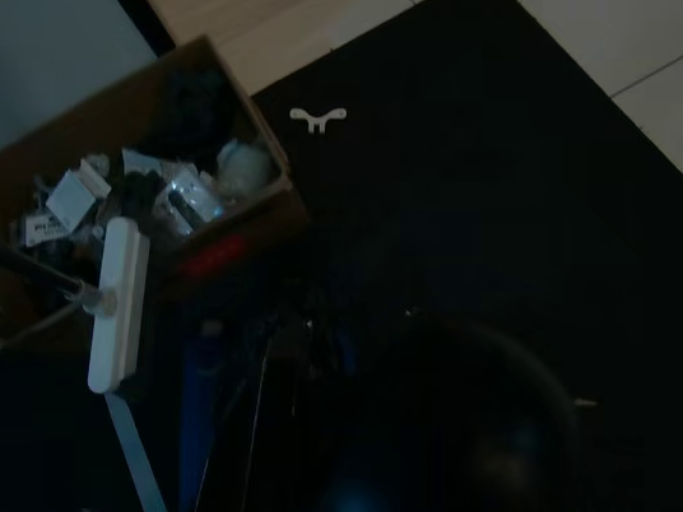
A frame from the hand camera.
point 678,52 z distance from camera ... 974 mm
distance camera to point 82,10 ... 721 mm
point 122,28 distance from lens ... 773 mm
point 655,49 vs point 21,88 depth delta ... 214 mm
point 59,212 depth (from camera) ... 815 mm
